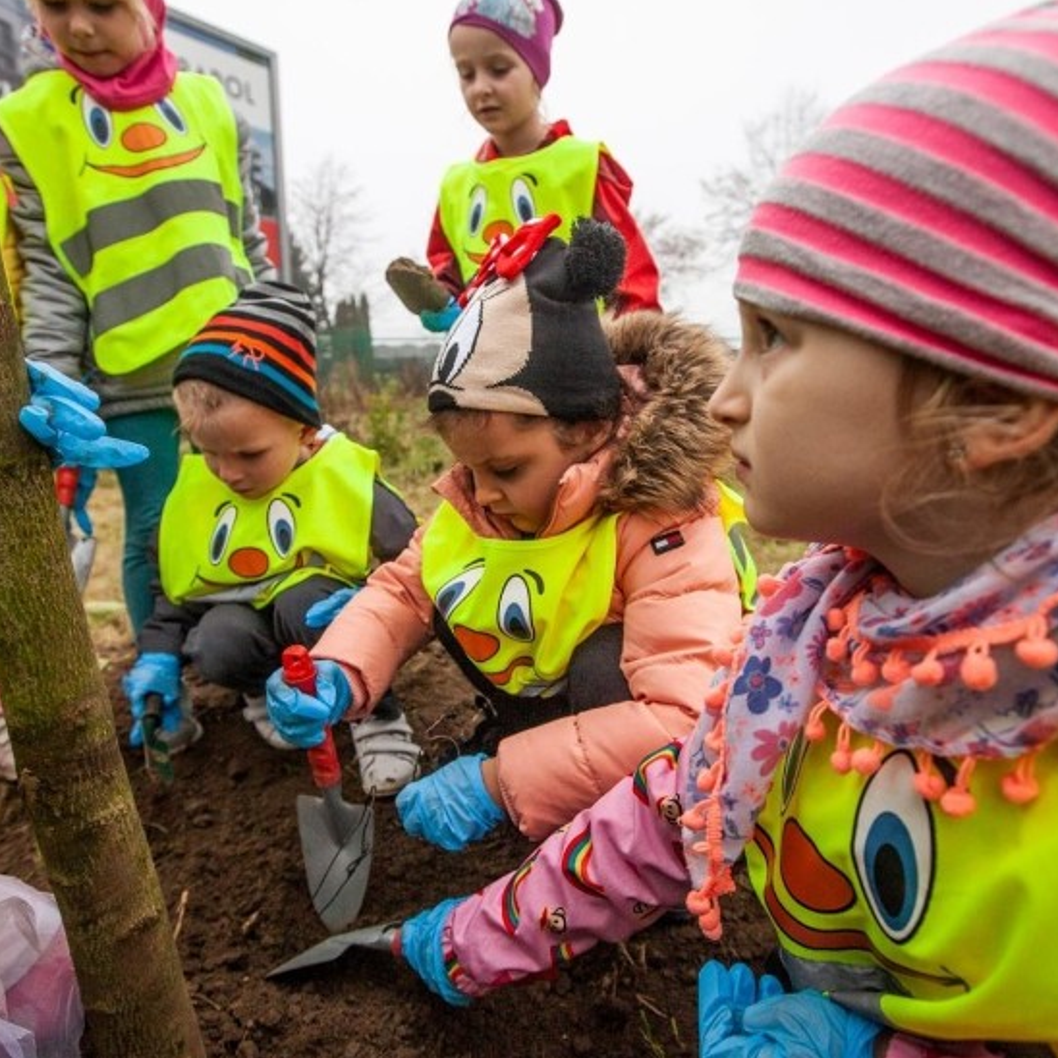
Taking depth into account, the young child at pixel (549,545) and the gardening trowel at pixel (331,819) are 357 mm apart.
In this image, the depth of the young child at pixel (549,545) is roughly 1005 mm.
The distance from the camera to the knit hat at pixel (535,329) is 939 mm.
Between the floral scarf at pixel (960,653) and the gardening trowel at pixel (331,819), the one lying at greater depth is the gardening trowel.
